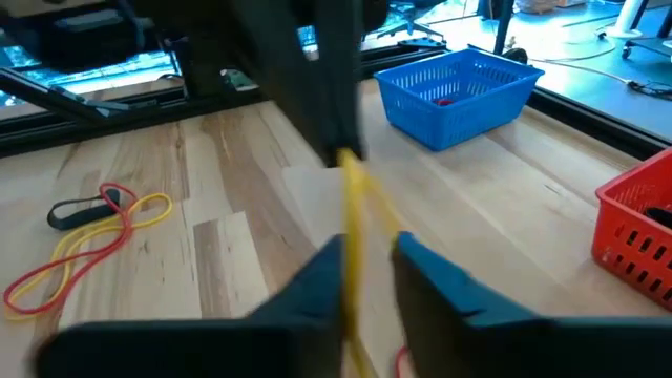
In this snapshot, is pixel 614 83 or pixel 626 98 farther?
pixel 614 83

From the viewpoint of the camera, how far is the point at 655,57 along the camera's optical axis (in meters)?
2.707

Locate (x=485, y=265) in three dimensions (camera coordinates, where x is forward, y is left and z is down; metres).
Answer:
(0.239, -0.101, 0.054)

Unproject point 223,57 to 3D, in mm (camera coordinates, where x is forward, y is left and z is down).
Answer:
(123, 43, -48)

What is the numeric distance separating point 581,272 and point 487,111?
0.183m

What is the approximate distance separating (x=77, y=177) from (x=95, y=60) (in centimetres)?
29.4

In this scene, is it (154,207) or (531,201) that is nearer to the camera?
(531,201)

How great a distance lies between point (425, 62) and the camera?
0.411 metres

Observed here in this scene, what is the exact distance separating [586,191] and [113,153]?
0.488 metres

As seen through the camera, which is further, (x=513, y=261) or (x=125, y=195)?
(x=125, y=195)

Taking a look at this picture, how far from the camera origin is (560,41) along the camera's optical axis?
10.392 feet

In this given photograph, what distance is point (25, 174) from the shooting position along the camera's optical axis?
0.365 m

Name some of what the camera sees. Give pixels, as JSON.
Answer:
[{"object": "yellow band", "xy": [352, 227]}]

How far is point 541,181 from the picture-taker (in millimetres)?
308

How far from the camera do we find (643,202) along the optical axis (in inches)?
9.58

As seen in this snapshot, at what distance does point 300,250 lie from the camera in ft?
0.853

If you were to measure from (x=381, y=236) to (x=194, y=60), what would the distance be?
1.053 feet

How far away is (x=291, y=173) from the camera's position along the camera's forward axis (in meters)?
0.340
